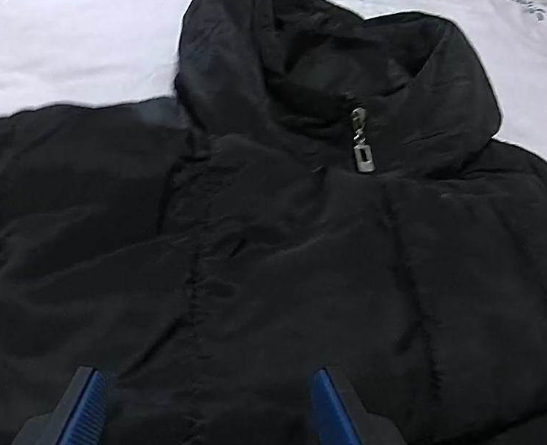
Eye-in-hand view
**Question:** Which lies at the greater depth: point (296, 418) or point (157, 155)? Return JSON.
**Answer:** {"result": "point (157, 155)"}

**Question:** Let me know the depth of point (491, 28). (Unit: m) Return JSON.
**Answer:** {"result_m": 0.688}

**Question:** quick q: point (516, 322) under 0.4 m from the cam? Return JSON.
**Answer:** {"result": true}

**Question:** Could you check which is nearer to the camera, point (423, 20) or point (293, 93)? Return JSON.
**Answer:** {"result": "point (293, 93)"}

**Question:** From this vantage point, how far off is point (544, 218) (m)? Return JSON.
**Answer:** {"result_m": 0.273}

